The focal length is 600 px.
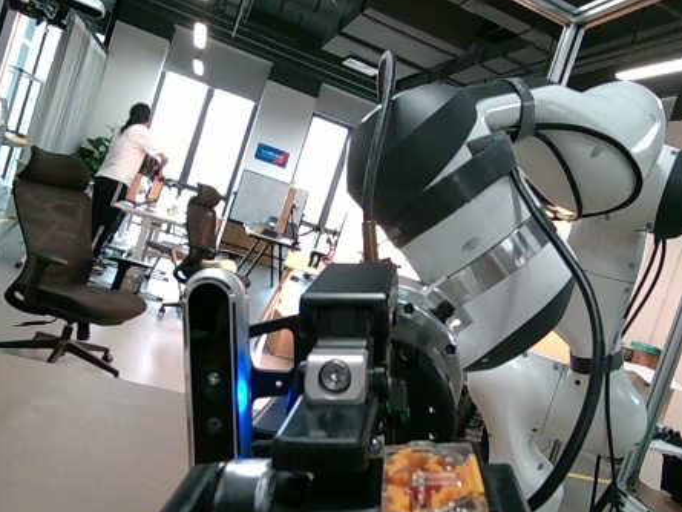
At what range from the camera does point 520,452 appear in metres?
0.80

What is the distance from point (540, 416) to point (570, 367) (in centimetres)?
8.1

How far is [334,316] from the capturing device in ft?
0.52

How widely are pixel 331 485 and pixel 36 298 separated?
2.96m

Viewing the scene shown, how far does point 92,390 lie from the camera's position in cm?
122.6

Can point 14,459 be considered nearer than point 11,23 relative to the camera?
Yes

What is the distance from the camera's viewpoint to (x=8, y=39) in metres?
1.12

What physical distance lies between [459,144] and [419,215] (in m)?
0.05

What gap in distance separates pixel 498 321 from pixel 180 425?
3.142 feet

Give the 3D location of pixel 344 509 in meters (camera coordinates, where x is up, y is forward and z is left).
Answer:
(-0.053, 0.122, -0.001)

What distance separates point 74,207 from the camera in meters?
3.14

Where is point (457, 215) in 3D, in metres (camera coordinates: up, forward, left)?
(0.025, 0.362, -0.072)

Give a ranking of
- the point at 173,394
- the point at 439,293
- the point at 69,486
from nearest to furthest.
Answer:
the point at 439,293
the point at 69,486
the point at 173,394

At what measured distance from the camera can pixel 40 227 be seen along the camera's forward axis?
2880 mm

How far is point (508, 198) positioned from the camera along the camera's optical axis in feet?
1.20

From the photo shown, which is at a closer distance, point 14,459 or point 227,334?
point 227,334

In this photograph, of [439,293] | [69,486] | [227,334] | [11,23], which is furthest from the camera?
[11,23]

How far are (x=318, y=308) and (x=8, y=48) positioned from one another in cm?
120.0

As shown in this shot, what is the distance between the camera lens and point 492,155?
0.36m

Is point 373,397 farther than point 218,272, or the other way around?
point 218,272

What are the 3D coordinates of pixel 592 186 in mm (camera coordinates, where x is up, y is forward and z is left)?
(62, 512, -224)

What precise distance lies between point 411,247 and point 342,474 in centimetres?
25.5

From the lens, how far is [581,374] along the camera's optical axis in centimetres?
75.1
